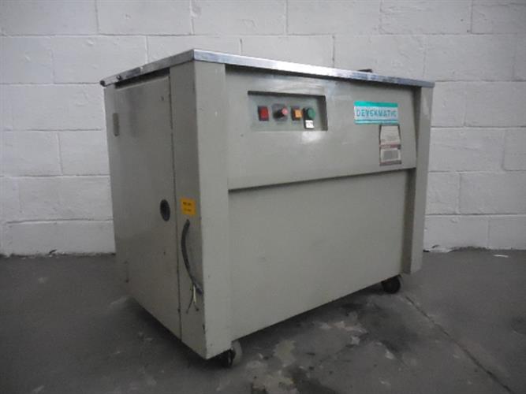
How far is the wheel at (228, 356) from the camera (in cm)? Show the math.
Opposite edges: (219, 364), (240, 343)
Actual size ~ 7.5 cm
Size in the image = sqrt((240 - 219)**2 + (364 - 343)**2) = 30 px
Focal length ~ 380 px
Distance = focal length * actual size / size in the image = 380 * 7.5 / 30 = 95.0 cm
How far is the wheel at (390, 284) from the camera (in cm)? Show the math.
Opposite edges: (380, 284), (401, 284)
Actual size ~ 7.6 cm
Size in the image = 401 - 380 = 21 px
Distance = focal length * actual size / size in the image = 380 * 7.6 / 21 = 137.5 cm
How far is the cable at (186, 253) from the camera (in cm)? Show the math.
Opposite edges: (186, 220), (200, 295)
Actual size ~ 16.8 cm
Size in the image = sqrt((200 - 186)**2 + (295 - 220)**2) = 76 px
Distance = focal length * actual size / size in the image = 380 * 16.8 / 76 = 84.0 cm
